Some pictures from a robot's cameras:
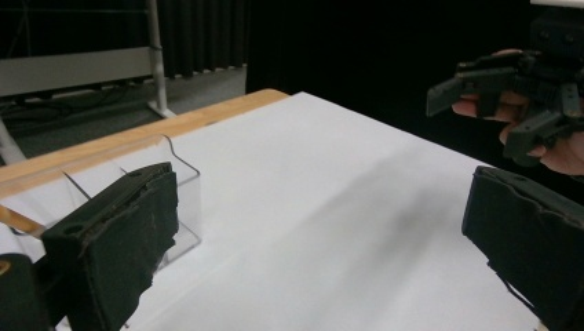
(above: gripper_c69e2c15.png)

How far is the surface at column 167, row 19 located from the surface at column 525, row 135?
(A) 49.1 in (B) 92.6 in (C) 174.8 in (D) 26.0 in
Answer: B
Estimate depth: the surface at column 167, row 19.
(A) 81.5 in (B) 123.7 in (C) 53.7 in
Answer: A
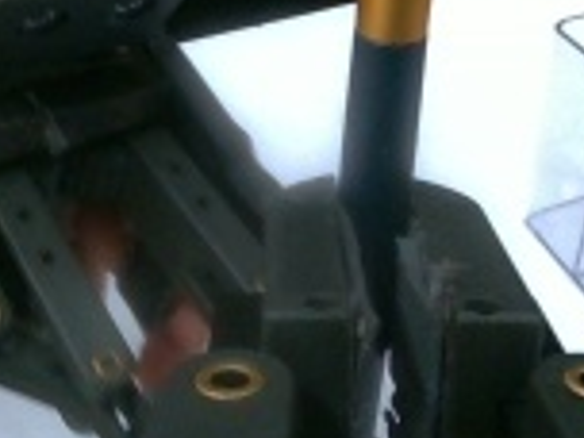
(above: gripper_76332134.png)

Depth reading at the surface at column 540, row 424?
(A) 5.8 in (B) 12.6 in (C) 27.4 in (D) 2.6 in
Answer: D
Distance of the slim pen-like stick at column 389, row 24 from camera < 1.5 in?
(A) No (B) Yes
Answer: A
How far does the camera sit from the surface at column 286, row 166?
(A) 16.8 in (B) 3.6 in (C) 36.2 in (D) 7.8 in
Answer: A
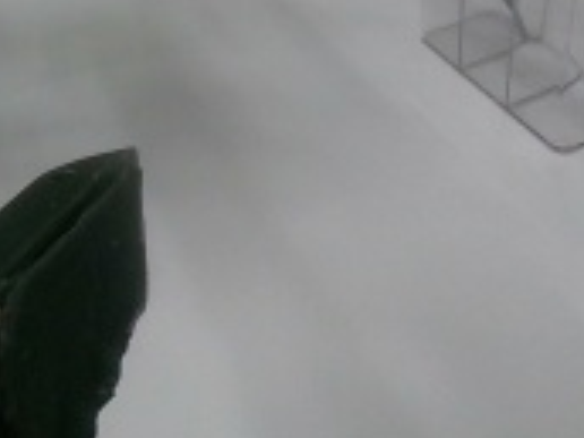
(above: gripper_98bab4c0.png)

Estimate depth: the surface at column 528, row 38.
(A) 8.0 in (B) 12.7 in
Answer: B
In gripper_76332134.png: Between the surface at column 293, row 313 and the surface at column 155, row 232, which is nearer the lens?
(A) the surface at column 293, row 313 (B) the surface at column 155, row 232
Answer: A
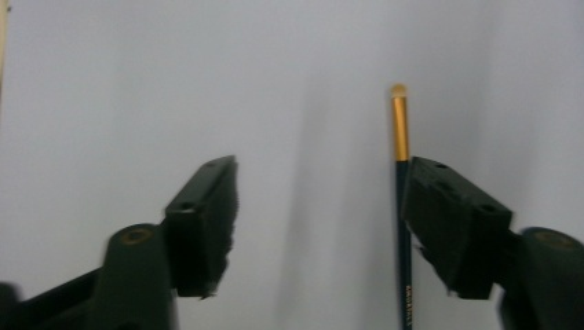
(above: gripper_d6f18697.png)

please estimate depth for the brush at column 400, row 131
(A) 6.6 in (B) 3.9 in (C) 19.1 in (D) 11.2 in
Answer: A
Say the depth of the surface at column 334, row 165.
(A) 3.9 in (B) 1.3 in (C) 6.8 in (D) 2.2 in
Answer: C
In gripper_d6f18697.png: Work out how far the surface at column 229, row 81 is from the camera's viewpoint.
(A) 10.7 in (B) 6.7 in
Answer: B
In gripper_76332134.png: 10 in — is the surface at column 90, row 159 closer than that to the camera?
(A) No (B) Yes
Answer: B
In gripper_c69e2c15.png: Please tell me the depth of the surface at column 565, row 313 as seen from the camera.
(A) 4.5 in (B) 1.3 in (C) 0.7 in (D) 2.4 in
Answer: D
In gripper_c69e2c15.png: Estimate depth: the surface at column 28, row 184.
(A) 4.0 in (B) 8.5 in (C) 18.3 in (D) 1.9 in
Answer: B
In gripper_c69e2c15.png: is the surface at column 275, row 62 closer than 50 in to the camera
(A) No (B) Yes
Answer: A
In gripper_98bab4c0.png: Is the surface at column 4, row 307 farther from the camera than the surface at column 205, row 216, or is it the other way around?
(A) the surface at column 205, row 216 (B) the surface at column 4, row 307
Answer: A
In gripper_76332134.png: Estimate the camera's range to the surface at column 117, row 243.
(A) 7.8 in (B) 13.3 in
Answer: A
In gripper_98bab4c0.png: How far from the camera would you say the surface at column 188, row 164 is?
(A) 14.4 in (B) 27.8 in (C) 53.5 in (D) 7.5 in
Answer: A
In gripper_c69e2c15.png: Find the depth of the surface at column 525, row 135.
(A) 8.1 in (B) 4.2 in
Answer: A
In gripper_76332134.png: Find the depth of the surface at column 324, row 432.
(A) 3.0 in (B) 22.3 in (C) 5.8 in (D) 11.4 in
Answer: A
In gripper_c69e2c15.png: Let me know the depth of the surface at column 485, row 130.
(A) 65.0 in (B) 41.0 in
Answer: B
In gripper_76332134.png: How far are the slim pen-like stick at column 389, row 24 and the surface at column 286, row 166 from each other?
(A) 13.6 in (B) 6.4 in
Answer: A
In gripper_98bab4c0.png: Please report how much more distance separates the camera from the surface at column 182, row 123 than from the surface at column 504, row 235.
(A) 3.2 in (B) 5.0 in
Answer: A
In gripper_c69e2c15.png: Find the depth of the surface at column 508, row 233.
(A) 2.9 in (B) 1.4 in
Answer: A
